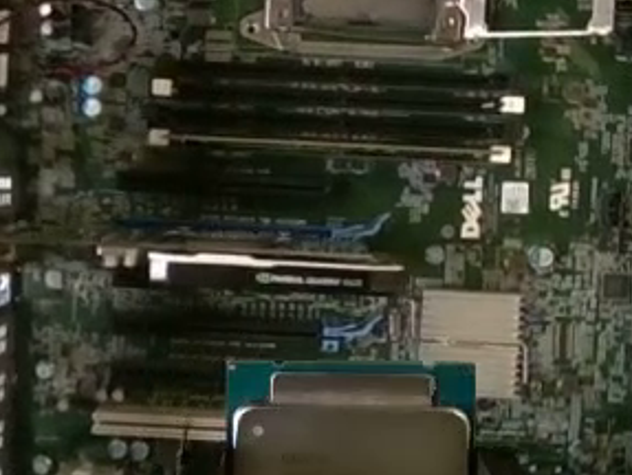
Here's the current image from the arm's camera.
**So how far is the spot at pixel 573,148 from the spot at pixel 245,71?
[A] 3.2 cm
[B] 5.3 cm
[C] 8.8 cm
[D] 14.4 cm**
D

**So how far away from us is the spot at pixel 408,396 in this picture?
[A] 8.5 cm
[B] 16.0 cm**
B

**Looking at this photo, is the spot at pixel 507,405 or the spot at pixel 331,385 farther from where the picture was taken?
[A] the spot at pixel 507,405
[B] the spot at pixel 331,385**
A

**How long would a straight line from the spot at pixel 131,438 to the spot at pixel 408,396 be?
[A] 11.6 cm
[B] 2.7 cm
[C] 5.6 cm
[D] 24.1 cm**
D

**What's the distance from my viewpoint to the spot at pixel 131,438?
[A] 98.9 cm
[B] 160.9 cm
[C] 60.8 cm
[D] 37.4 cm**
D

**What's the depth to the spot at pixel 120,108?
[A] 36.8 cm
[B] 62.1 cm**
A

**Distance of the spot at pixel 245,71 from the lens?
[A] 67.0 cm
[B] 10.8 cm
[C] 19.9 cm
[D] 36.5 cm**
D

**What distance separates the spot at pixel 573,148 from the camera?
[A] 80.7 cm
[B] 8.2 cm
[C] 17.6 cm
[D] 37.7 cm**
D

